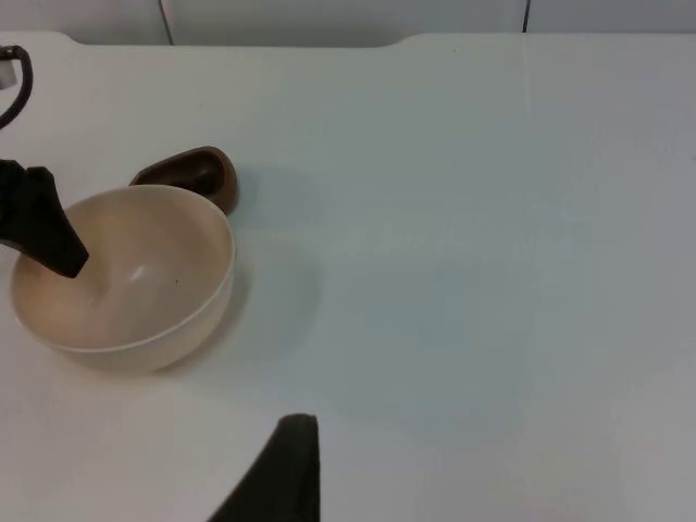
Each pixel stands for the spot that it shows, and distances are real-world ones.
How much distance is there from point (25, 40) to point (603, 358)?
71.0cm

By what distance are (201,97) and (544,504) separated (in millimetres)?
500

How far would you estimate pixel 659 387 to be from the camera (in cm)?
42.8

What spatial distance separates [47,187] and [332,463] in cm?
23.9

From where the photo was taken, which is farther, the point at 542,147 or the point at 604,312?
the point at 542,147

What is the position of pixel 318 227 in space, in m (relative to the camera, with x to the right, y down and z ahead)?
(-0.023, -0.043, 0.542)

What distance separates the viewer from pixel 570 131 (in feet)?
1.98

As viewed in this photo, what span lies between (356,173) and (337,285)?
129 millimetres

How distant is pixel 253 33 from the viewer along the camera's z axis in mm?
748

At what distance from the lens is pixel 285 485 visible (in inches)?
3.57

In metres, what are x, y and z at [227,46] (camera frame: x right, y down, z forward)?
(-0.131, -0.258, 0.735)

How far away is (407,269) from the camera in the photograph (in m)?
0.51

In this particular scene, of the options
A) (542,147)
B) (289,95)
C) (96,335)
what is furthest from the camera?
(289,95)

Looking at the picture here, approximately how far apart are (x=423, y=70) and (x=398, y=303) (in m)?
0.31

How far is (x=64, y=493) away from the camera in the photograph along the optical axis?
1.338 ft

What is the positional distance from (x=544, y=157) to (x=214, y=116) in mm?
314

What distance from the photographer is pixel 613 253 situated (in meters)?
0.50

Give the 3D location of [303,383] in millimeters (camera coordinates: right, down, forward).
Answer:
(-29, 70, 447)

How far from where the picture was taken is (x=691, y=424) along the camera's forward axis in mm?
410

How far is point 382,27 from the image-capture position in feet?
2.38

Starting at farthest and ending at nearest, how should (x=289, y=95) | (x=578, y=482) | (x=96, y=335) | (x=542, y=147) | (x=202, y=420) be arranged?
1. (x=289, y=95)
2. (x=542, y=147)
3. (x=96, y=335)
4. (x=202, y=420)
5. (x=578, y=482)

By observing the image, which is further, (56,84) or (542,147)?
(56,84)
